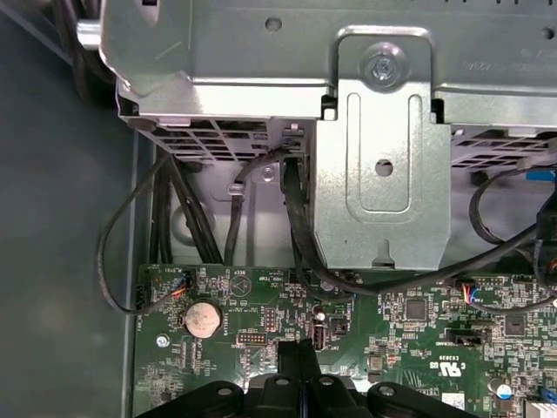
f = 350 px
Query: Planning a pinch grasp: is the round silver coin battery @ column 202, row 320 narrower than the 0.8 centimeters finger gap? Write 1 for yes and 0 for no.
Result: 0
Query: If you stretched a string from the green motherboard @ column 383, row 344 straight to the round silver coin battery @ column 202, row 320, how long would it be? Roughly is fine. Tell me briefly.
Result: Somewhere around 10 centimeters.
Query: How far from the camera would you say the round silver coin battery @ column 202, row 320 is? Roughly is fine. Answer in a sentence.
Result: The camera is 19 centimeters from the round silver coin battery @ column 202, row 320.
